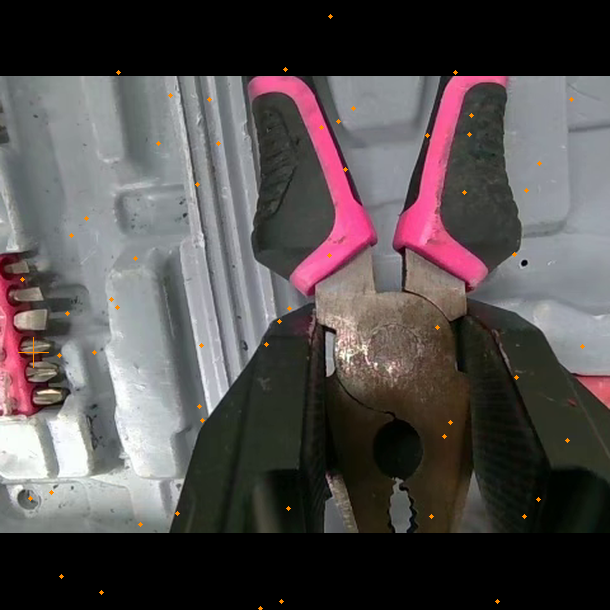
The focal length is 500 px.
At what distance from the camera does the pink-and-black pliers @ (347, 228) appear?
About 3.3 inches.
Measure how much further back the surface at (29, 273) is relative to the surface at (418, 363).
About 2.7 inches.
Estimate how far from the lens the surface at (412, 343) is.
About 3.3 inches.
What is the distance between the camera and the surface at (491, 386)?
About 2.9 inches.
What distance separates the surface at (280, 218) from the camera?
About 3.4 inches.
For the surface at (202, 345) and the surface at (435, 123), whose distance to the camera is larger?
The surface at (202, 345).
